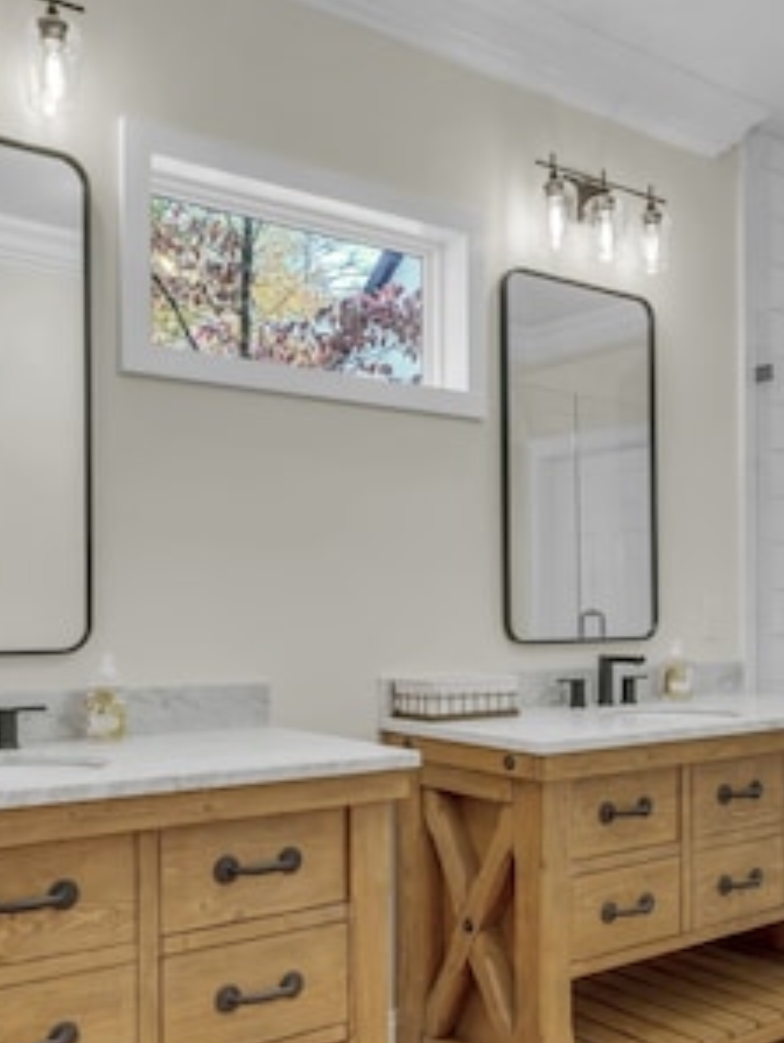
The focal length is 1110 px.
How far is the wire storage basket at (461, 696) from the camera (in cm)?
265.0
